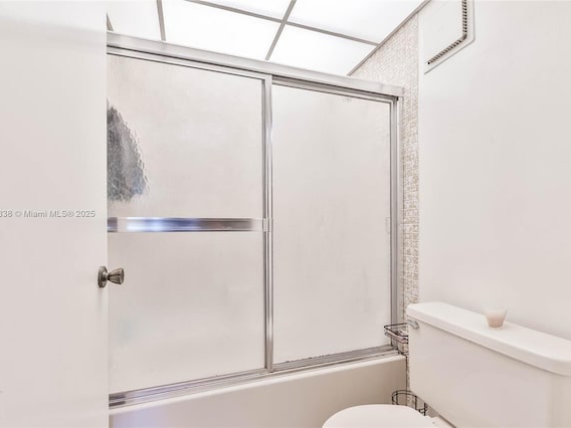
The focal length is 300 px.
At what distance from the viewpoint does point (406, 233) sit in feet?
5.13

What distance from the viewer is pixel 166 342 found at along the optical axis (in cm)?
125

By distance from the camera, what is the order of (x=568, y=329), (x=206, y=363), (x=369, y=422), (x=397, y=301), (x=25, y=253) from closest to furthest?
(x=25, y=253)
(x=568, y=329)
(x=369, y=422)
(x=206, y=363)
(x=397, y=301)

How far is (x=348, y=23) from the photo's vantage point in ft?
4.91

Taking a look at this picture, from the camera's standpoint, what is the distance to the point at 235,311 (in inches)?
52.7

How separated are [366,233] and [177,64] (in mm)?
1160

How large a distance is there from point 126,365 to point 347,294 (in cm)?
101

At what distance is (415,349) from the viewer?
1.18m

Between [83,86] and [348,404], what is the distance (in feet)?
5.05

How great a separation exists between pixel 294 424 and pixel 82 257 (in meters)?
1.14

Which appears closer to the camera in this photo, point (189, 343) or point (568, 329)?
point (568, 329)

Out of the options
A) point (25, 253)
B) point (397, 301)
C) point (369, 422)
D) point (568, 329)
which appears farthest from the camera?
point (397, 301)

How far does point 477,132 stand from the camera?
1.15 meters

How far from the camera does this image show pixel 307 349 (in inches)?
57.5

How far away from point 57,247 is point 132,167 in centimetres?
73

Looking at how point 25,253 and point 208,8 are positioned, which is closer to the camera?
point 25,253

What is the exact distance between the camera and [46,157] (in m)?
0.50

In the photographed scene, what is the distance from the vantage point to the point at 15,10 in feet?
1.33

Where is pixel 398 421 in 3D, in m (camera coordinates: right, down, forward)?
(0.41, 0.74, 1.09)

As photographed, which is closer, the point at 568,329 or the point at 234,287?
the point at 568,329

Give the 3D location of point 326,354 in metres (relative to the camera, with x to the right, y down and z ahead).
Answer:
(0.20, 0.69, 1.49)

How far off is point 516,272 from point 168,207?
50.5 inches

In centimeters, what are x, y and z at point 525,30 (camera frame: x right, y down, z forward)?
(77, -59, 98)
